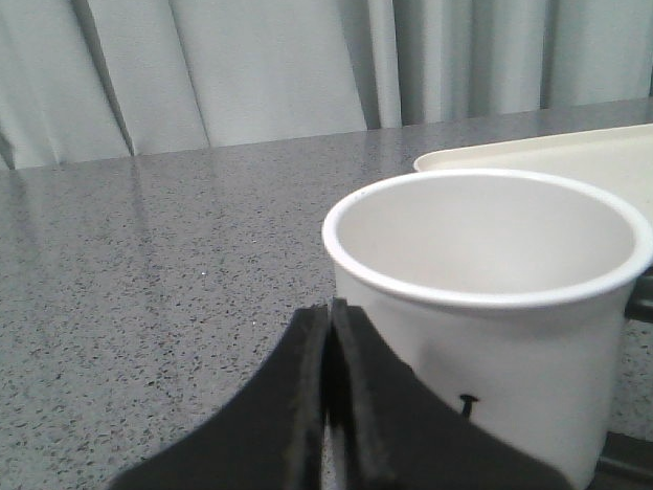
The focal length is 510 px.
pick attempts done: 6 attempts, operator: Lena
Q: how far is it the spot located at (643, 297) to the mug located at (490, 319)
Report lengths in centimetres.
A: roughly 4.4 cm
Q: Tell me whether the point at (142, 232) is closer to the camera than the spot located at (643, 297). (yes/no)
A: No.
Q: Where along the depth axis is the point at (496, 80), counting from the camera? Report lengths in centimetres.
A: Maybe 60.9 cm.
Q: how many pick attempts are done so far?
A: 6 attempts
Q: Which has the larger depth value, the mug located at (490, 319) or the point at (289, 365)?
A: That would be the mug located at (490, 319).
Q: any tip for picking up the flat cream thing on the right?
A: grip the rim, keep it level
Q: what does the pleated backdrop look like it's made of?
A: It looks like white fabric.
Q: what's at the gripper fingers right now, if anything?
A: a white cup-like container
